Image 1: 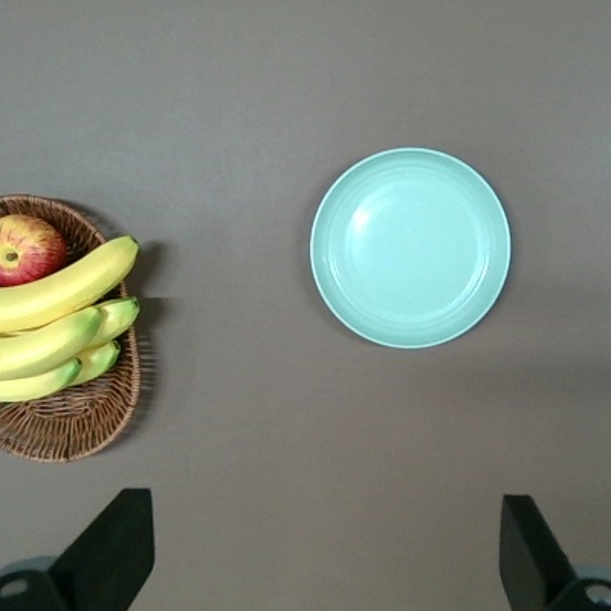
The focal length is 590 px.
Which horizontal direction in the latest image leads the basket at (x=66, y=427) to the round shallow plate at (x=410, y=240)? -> right
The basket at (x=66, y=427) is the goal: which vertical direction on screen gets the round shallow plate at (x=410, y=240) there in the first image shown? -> down
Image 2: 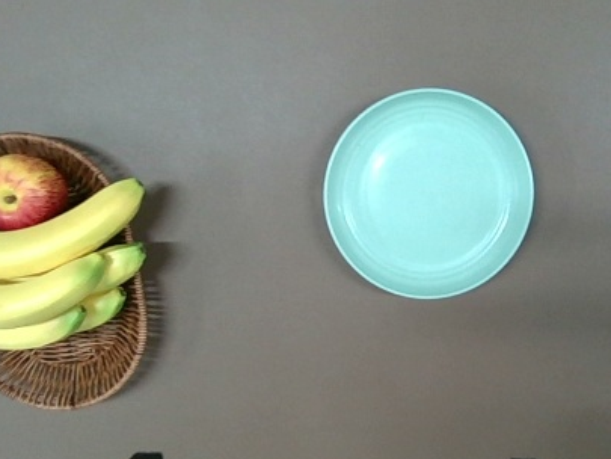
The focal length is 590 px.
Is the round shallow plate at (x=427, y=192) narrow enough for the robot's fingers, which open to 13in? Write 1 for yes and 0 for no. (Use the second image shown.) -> 1
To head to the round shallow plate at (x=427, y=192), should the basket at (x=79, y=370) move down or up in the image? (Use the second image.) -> up
